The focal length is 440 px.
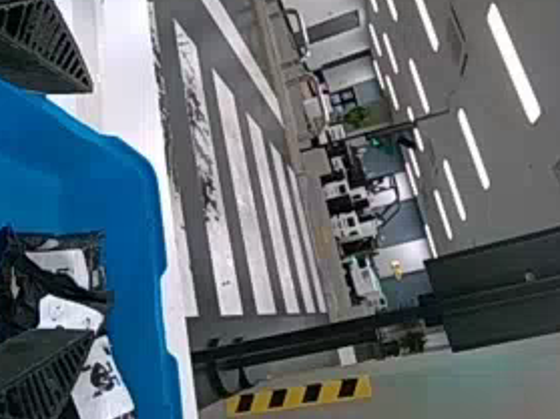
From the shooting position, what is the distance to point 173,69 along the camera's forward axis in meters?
3.006

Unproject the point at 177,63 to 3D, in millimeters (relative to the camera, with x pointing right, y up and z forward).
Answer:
(-752, 1072, 3133)

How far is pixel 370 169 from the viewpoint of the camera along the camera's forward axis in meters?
9.863

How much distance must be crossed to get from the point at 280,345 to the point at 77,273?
4.524 ft

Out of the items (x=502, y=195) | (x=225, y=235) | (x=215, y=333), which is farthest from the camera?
(x=502, y=195)

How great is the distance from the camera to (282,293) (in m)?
4.250

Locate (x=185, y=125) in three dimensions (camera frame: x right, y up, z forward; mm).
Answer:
(-650, 578, 2945)

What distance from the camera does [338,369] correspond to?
2.618 meters

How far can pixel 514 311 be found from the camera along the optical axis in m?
1.553

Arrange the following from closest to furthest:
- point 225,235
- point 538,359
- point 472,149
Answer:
point 538,359, point 225,235, point 472,149

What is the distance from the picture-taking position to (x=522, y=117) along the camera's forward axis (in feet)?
15.123

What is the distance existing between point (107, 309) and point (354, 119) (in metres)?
9.098

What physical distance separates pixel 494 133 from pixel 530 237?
4.408 meters

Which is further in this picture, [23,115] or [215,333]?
[215,333]

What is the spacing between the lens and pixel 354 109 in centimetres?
906.9

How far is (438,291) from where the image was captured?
5.214ft

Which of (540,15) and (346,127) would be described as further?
(346,127)

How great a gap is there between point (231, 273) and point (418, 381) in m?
1.405

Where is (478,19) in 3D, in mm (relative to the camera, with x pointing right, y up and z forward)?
(2194, 2122, 4969)

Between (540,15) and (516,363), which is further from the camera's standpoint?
(540,15)

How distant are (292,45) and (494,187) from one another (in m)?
4.790

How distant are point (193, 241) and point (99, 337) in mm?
2243

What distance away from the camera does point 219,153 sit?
138.65 inches
